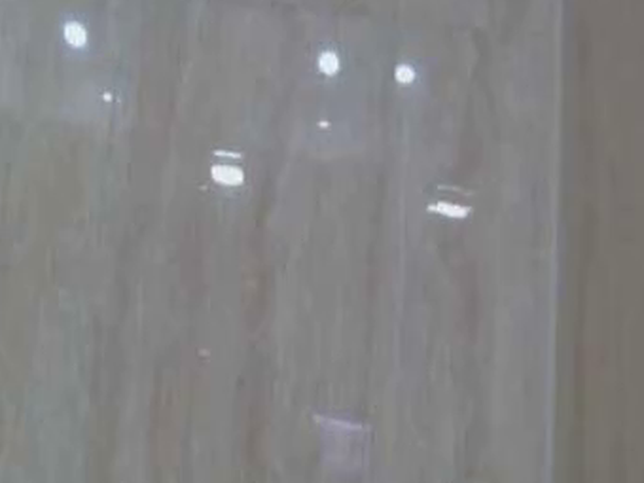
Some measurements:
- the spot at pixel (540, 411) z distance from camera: 23 in
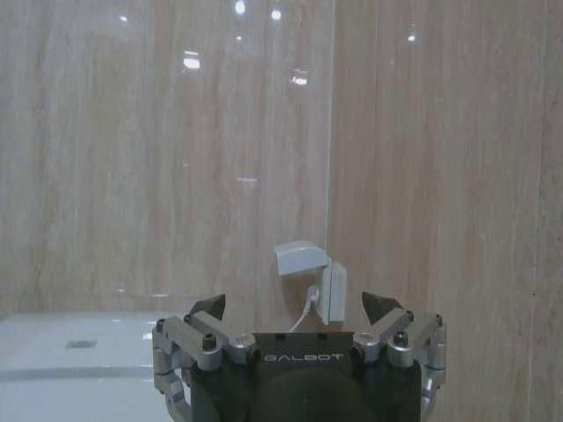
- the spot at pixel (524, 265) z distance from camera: 9 in
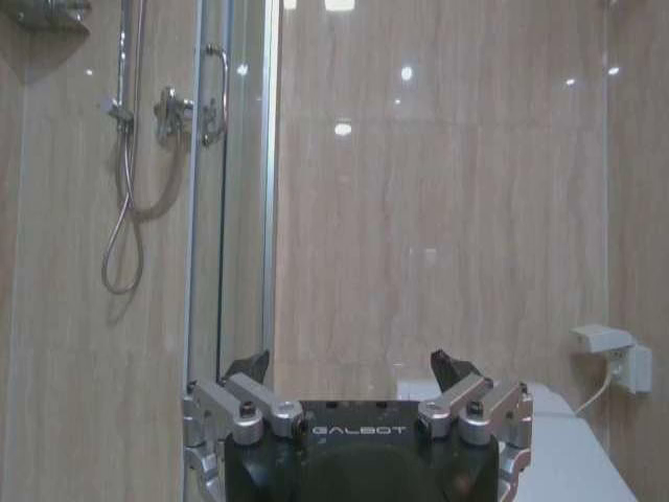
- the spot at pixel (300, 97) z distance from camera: 42 in
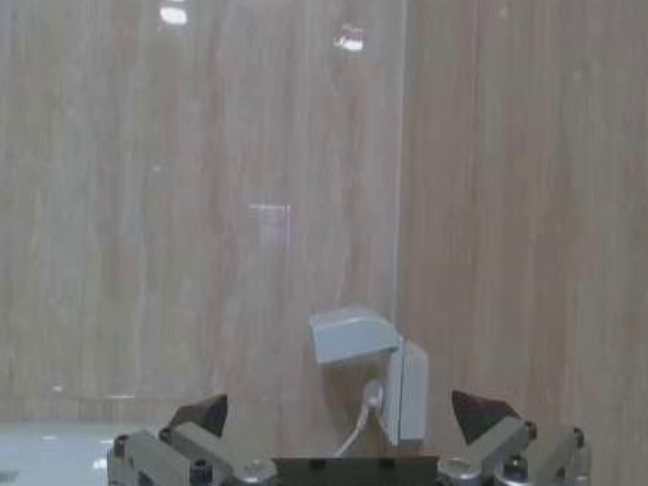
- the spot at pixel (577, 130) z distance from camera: 14 in
